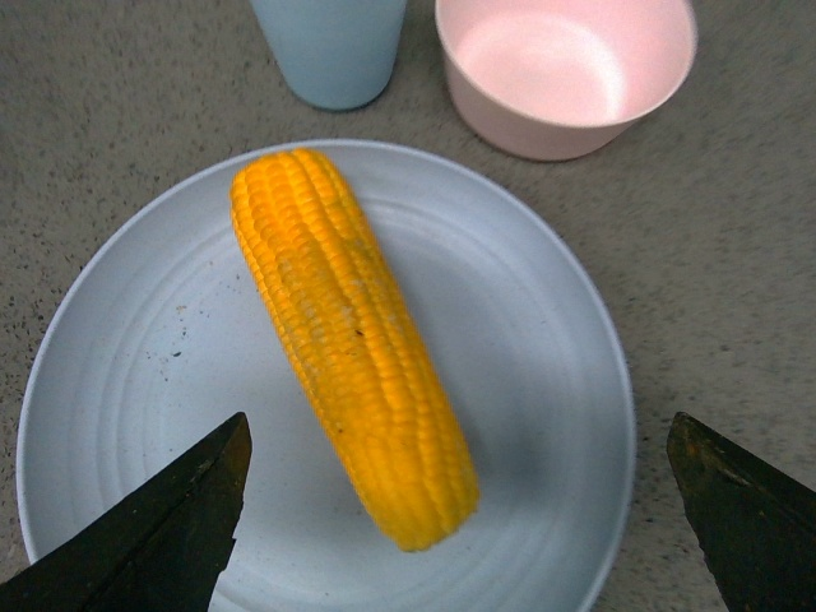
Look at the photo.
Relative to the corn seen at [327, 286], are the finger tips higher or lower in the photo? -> lower
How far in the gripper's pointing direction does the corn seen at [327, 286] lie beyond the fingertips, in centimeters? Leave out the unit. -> 7.9
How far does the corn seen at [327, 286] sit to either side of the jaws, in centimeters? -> left 3.6
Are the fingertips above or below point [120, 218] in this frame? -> below
